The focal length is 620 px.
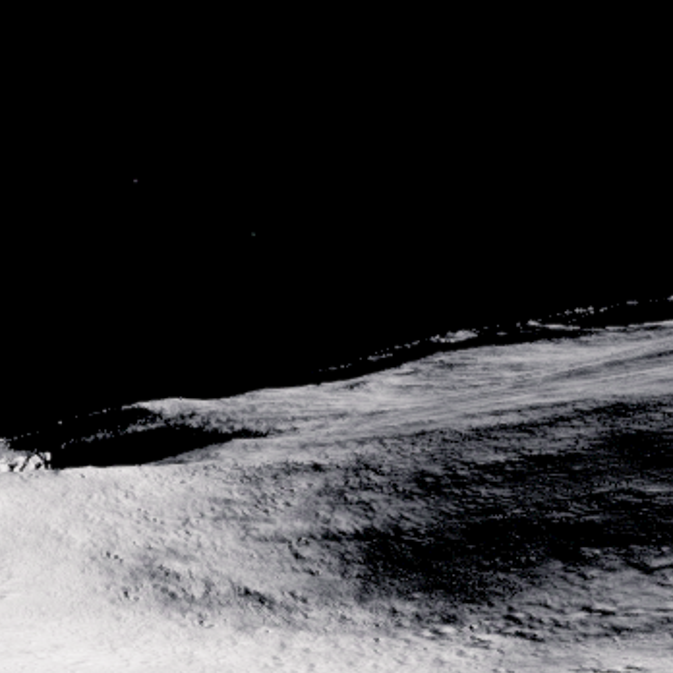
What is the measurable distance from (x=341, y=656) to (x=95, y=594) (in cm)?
2337

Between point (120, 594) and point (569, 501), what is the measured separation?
3878cm

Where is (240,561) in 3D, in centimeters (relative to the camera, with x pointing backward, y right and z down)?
(-5389, -877, 2107)

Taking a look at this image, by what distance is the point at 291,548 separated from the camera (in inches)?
2231

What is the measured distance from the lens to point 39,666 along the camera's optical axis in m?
22.9

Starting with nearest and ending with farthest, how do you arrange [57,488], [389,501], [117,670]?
1. [117,670]
2. [389,501]
3. [57,488]

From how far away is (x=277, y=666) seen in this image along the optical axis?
30024mm

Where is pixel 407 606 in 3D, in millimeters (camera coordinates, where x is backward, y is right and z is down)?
(-42524, 5104, 19949)

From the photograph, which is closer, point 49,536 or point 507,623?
point 507,623

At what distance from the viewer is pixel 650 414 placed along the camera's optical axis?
7404cm

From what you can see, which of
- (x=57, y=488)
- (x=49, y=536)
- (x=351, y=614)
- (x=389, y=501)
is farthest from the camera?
(x=57, y=488)

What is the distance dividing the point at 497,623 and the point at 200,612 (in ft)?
73.3

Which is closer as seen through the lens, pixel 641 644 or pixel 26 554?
pixel 641 644

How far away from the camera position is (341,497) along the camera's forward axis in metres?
70.3

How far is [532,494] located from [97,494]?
4979 centimetres

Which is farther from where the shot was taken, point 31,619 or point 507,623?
point 31,619

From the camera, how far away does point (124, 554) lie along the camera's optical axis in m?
54.7

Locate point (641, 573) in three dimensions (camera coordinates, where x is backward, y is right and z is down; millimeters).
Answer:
(-36168, 18531, 14775)

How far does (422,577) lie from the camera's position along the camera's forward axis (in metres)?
47.1

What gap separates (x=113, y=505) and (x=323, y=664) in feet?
149

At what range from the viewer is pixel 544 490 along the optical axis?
5820cm

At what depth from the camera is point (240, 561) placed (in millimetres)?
53894

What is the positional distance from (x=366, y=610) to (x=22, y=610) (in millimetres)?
24218
